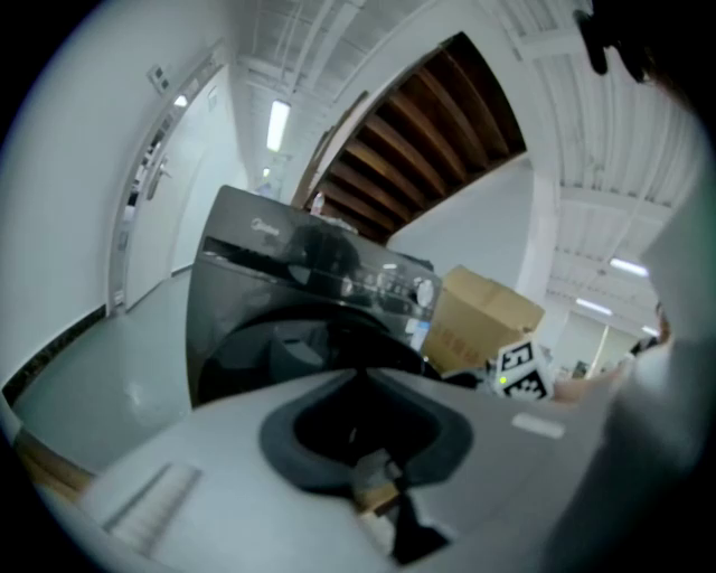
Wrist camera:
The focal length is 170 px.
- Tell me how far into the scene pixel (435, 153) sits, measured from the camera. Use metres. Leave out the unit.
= 1.247
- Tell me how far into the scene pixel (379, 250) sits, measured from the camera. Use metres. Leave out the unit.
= 0.340
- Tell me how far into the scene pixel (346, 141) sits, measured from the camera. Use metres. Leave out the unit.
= 1.134
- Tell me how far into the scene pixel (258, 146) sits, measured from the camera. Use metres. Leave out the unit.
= 2.225
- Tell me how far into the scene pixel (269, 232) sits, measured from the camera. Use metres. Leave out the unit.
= 0.250
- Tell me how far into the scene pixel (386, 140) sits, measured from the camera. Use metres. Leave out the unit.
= 1.127
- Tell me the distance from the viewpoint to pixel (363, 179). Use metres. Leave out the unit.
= 1.559
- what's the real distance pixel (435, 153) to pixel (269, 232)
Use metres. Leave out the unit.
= 1.749
